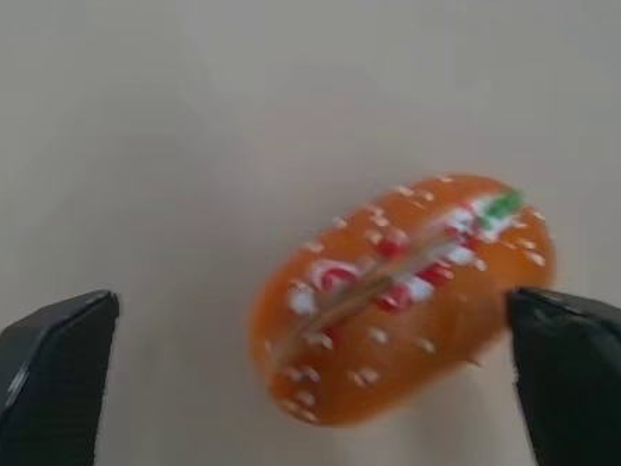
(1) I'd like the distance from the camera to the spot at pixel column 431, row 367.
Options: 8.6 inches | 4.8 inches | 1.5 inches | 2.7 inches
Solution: 4.8 inches
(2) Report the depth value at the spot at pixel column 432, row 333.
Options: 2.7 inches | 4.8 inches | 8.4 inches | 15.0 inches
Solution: 4.8 inches
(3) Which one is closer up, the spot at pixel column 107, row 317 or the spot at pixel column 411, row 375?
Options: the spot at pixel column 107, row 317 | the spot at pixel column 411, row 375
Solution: the spot at pixel column 107, row 317
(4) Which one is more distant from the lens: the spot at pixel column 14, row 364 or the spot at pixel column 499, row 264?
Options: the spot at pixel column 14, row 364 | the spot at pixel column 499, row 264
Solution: the spot at pixel column 499, row 264
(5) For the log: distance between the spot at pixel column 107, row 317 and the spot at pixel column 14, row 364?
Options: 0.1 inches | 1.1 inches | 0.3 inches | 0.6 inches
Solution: 1.1 inches
